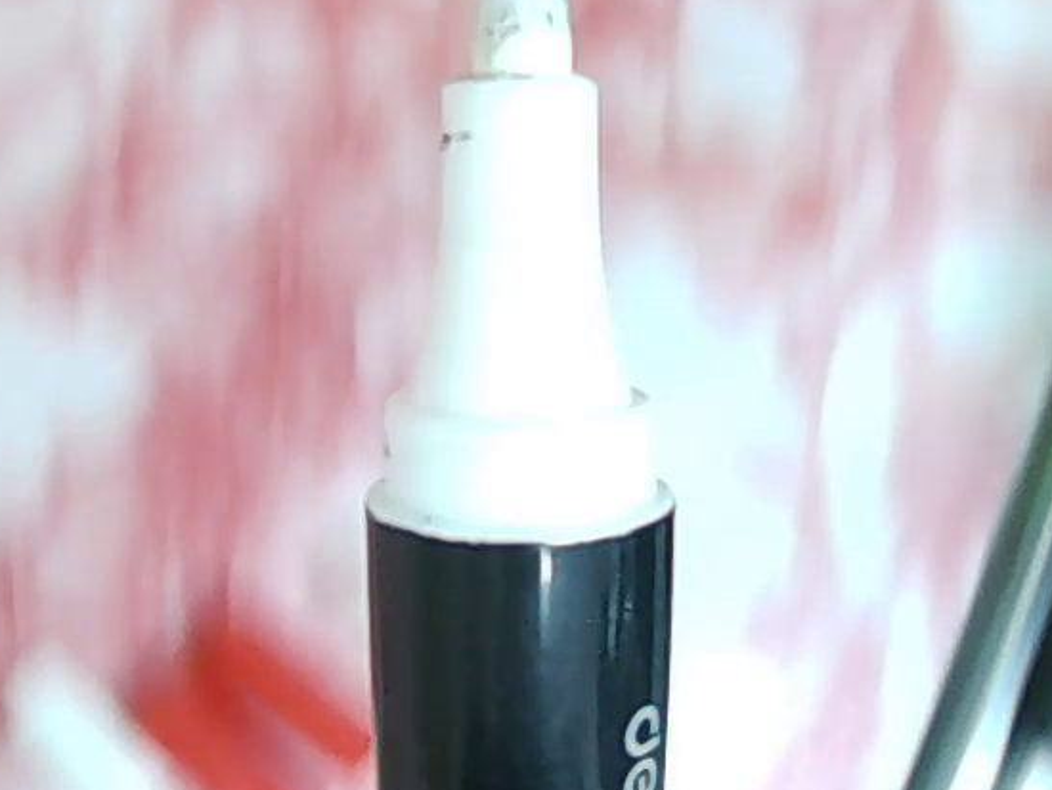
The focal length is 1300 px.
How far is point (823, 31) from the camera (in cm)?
33.4
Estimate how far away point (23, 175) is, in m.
0.255
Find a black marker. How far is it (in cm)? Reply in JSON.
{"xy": [515, 513], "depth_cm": 5.5}
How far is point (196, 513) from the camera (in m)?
0.239
